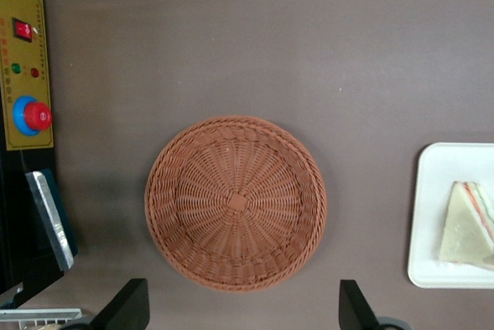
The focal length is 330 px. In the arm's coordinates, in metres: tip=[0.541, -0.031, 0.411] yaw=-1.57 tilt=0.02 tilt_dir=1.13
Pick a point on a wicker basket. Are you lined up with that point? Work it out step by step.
Wicker basket: at (236, 194)
Where the gripper would land: (266, 174)
Offset right in the image ≈ -0.053 m
Offset up in the image ≈ -0.034 m
Image right, in the arm's axes = (cos(yaw), sin(yaw)) = (cos(-1.57), sin(-1.57)) = (0.001, -1.000)
Image up, in the arm's axes = (-sin(yaw), cos(yaw)) = (1.000, 0.001)
Move = offset right × image right + offset up × image up = -0.053 × (0.001, -1.000) + (-0.034) × (1.000, 0.001) = (-0.034, 0.053) m
New position = tip + move = (0.541, -0.031) + (-0.034, 0.053) = (0.507, 0.022) m
Length of the move = √((-0.034)² + 0.053²) = 0.063 m
Lined up (within 0.02 m)? 0.063 ≥ 0.02, so no
